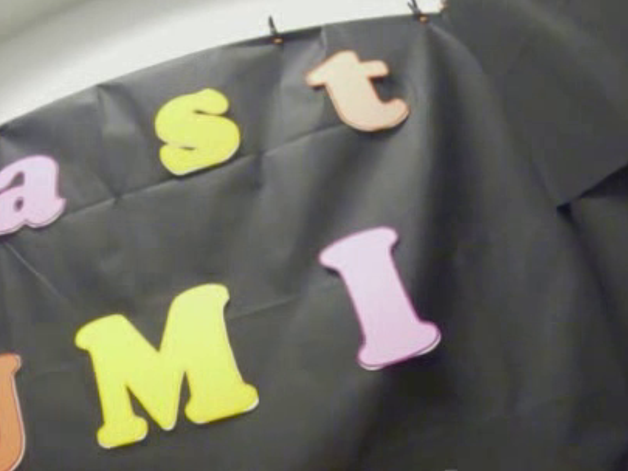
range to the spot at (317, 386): 84 cm
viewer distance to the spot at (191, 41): 133 cm
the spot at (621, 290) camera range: 76 cm
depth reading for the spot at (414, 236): 93 cm
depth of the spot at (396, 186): 98 cm
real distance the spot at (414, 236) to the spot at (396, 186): 13 cm
